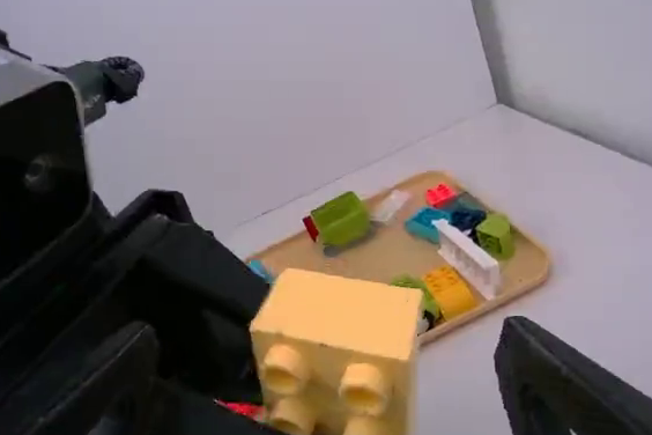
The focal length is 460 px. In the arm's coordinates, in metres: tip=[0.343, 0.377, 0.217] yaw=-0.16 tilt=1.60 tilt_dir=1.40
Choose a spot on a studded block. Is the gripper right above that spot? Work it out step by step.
Studded block: at (336, 339)
Going straight down, the gripper lands at: (329, 344)
Error right in the image ≈ 0.004 m
Error up in the image ≈ -0.006 m
Image right, in the arm's axes = (cos(yaw), sin(yaw)) = (cos(-0.16), sin(-0.16)) = (0.987, -0.159)
Image up, in the arm's axes = (-sin(yaw), cos(yaw)) = (0.159, 0.987)
Move = error right · image right + error up · image up = 0.004 · (0.987, -0.159) + (-0.006) · (0.159, 0.987) = (0.003, -0.007) m
New position = tip + move = (0.343, 0.377) + (0.003, -0.007) = (0.346, 0.370) m
Length of the move = √(0.003² + (-0.007)²) = 0.008 m
Lined up (within 0.02 m)? 0.008 < 0.02, so yes
